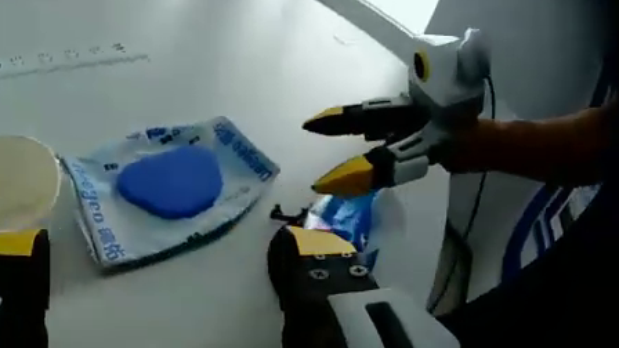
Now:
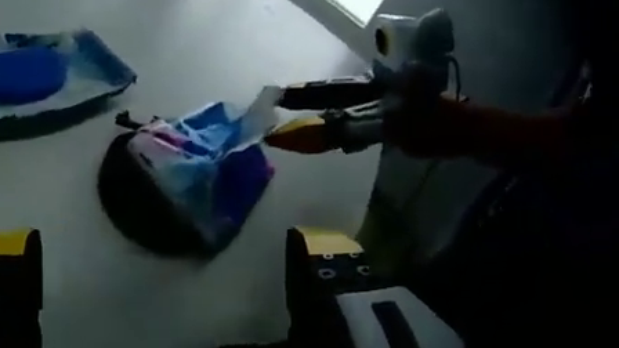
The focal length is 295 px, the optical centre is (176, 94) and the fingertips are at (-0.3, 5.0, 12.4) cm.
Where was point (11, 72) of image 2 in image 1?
[173, 180]
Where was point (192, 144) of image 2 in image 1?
[337, 230]
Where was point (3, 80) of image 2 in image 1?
[169, 192]
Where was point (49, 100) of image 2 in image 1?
[216, 207]
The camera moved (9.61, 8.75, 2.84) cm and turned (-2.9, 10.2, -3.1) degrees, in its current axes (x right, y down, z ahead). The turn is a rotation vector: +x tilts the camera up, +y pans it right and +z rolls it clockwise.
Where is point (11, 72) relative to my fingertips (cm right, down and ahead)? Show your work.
Match in image 1: (173, 180)
Lens distortion: too large to triangulate
Depth by eye: about 23.7 cm
Right of the camera: about -15.0 cm
Down from the camera: about -2.0 cm
Offset = (right, down, depth) - fingertips = (-15.0, -2.0, 23.7) - (-0.3, 5.0, 12.4) = (-14.7, -7.0, 11.3) cm
If I closed now, would that point be between the fingertips? no
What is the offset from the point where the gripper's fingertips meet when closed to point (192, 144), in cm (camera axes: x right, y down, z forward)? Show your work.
Match in image 1: (337, 230)
Lens distortion: too large to triangulate
Depth by eye: about 22.0 cm
Right of the camera = (x - centre x) * depth / focal length = (192 - 176) * 22.0 / 295 = 1.2 cm
Down from the camera = (y - centre y) * depth / focal length = (144 - 94) * 22.0 / 295 = 3.7 cm
Offset = (right, down, depth) - fingertips = (1.2, 3.7, 22.0) - (-0.3, 5.0, 12.4) = (1.5, -1.3, 9.6) cm
If I closed now, would that point be between the fingertips? no
